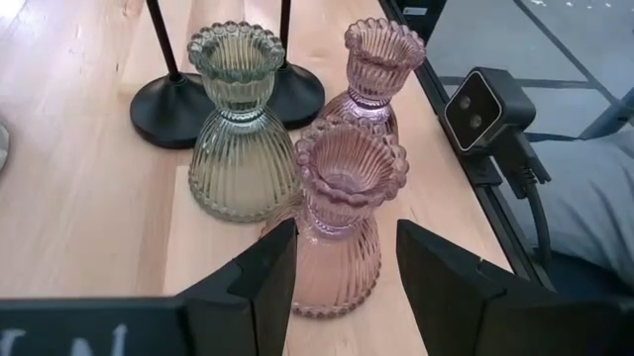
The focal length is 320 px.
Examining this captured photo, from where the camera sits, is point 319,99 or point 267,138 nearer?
point 267,138

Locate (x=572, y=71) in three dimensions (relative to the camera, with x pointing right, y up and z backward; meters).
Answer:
(1.559, 0.677, -1.959)

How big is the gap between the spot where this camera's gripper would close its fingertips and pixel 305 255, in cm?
4.4

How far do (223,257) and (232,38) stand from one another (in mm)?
110

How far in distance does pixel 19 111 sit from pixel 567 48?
2790 millimetres

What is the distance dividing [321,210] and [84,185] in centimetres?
15.4

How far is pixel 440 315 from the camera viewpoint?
76mm

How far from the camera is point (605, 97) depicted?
6.057 ft

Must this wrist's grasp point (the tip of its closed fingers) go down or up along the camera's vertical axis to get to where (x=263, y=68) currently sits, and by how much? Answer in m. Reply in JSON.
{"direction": "up", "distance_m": 0.066}

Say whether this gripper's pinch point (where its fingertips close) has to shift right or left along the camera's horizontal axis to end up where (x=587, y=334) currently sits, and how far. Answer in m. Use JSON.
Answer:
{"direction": "right", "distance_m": 0.023}

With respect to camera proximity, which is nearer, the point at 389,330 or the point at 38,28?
the point at 389,330

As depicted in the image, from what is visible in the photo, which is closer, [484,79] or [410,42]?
[410,42]

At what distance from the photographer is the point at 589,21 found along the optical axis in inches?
94.93

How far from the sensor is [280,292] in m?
0.081

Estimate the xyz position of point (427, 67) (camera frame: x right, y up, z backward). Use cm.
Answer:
(10.2, 10.8, -30.3)

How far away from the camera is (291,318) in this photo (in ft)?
0.528

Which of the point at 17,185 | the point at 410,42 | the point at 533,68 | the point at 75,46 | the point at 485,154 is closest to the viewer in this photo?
the point at 410,42

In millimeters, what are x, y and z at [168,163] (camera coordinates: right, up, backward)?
(-95, 11, -202)

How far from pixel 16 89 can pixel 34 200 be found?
0.328ft

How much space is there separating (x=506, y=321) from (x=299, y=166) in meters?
0.075

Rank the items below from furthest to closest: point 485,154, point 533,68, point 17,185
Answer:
point 533,68 → point 485,154 → point 17,185

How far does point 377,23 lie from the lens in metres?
0.158

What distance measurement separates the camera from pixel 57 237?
0.167 metres

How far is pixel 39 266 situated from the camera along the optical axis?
158 millimetres

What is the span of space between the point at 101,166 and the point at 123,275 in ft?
0.243

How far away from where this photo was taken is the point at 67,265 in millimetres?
160

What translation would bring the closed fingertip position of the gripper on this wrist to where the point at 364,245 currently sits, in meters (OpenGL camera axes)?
(0.011, -0.011, -0.042)
